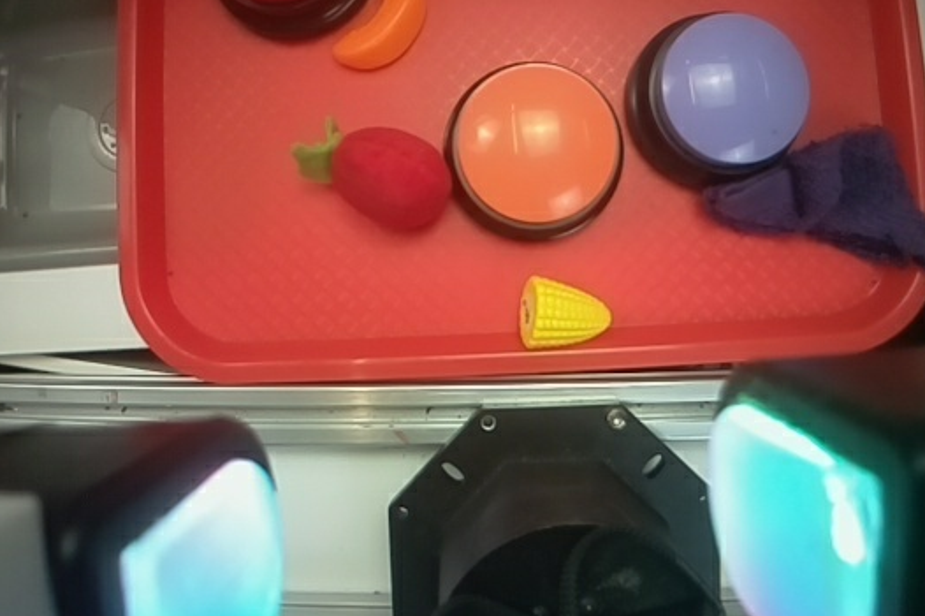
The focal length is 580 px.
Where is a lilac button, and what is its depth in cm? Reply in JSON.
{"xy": [730, 88], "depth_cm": 25.5}
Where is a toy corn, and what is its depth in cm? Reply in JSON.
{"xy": [563, 314], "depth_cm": 26.6}
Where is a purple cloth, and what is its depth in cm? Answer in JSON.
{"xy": [830, 196], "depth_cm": 26.5}
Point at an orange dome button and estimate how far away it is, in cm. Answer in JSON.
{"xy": [535, 146], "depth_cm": 25.7}
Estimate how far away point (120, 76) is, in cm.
27.5
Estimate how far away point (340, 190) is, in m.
0.261
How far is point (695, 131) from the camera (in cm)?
25.7
